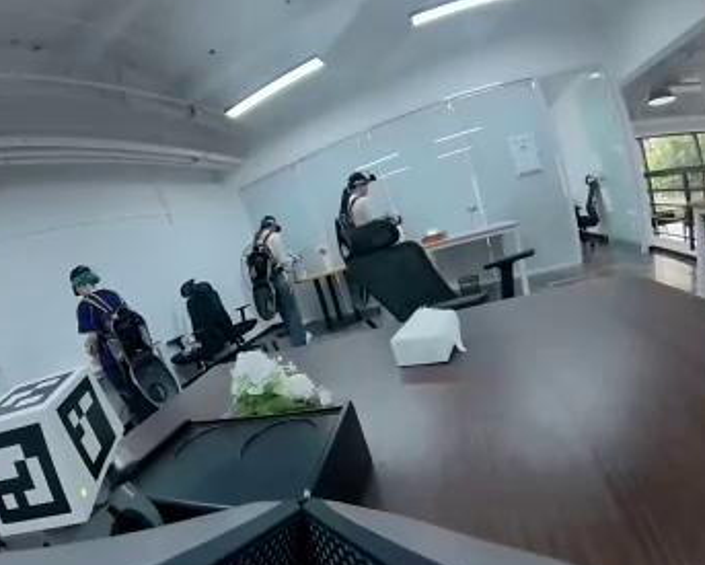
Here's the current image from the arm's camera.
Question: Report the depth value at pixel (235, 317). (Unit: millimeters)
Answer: Somewhere near 4267 mm.

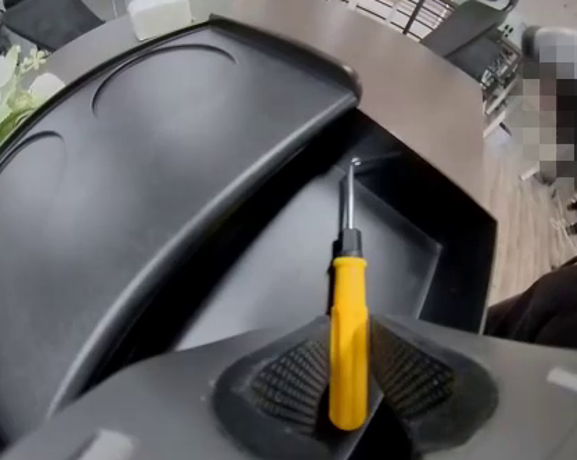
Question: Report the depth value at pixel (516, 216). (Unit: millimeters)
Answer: Somewhere near 1038 mm.

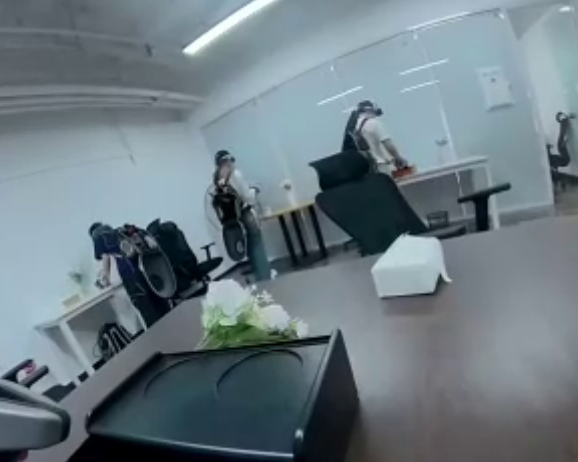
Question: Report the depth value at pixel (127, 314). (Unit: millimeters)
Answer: Somewhere near 2837 mm.

